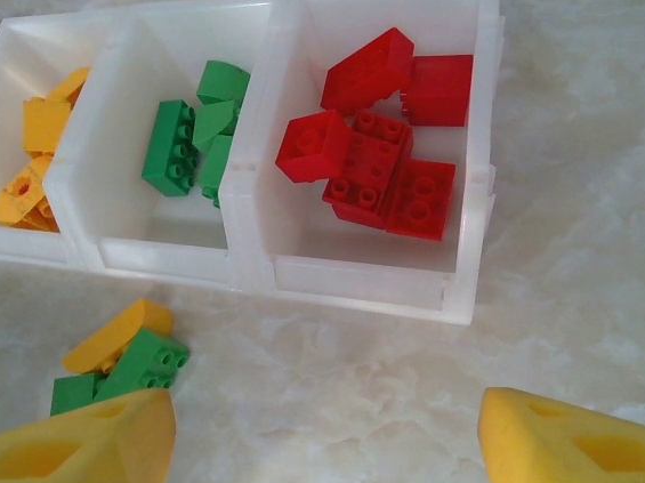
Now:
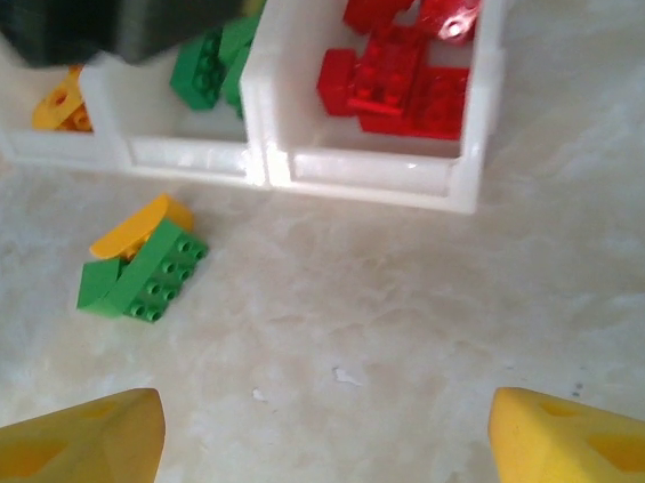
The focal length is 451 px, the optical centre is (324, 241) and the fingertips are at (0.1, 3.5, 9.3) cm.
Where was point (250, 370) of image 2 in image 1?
out of view
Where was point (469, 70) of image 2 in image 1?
[456, 171]
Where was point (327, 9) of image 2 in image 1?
[304, 97]
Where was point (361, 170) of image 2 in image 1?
[350, 282]
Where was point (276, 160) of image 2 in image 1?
[260, 268]
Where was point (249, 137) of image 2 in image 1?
[230, 244]
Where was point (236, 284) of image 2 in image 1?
[221, 393]
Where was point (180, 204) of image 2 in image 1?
[158, 303]
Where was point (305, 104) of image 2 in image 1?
[284, 203]
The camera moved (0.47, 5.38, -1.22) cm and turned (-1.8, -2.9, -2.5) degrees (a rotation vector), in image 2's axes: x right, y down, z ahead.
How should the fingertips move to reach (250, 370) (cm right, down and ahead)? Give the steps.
In image 1: out of view, so can't triangulate
Depth ~ 27.0 cm
Right of the camera = (x - centre x) * depth / focal length = (250 - 324) * 27.0 / 451 = -4.4 cm
Down from the camera = (y - centre y) * depth / focal length = (370 - 241) * 27.0 / 451 = 7.7 cm
Offset = (right, down, depth) - fingertips = (-4.4, 7.7, 27.0) - (0.1, 3.5, 9.3) = (-4.5, 4.2, 17.7) cm
Would closing now pinch that exact spot? no
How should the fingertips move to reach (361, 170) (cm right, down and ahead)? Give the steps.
In image 1: (350, 282)
Lens distortion: small
Corrected for the turn = (350, 282) rotated by (1.8, 2.9, 2.5) degrees = (371, 269)
Parallax in y = 269 - 170 = 99 px
Pixels from centre = 269 - 241 = 28 px
Depth = (focal length * move down - pixels from centre * move ahead) / parallax = (451 * 5.38 - 28 * (-1.22)) / 99 = (2426.38 - (-34.16)) / 99 = 2460.54 / 99 = 24.9 cm
Right of the camera = (x - centre x) * depth / focal length = (361 - 324) * 24.9 / 451 = 2.0 cm
Down from the camera = (y - centre y) * depth / focal length = (170 - 241) * 24.9 / 451 = -3.9 cm
Offset = (right, down, depth) - fingertips = (2.0, -3.9, 24.9) - (0.1, 3.5, 9.3) = (1.9, -7.4, 15.6) cm
Would closing now pinch that exact spot? no
